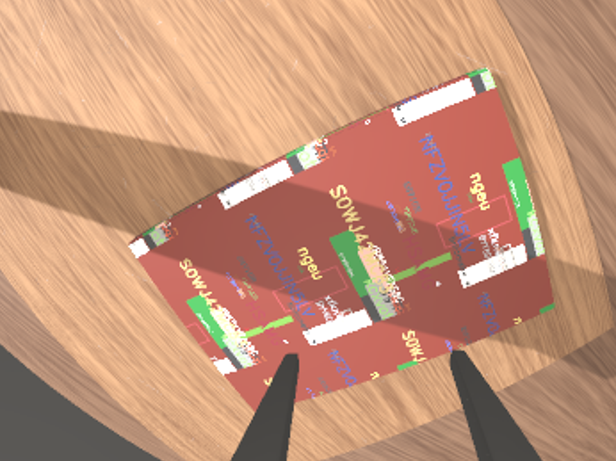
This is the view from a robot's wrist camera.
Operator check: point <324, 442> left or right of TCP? left
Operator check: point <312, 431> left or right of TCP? left
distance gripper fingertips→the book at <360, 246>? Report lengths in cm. 5.3 centimeters
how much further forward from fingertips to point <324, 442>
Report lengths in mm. 62 millimeters
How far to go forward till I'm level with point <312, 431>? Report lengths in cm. 6.2 centimeters
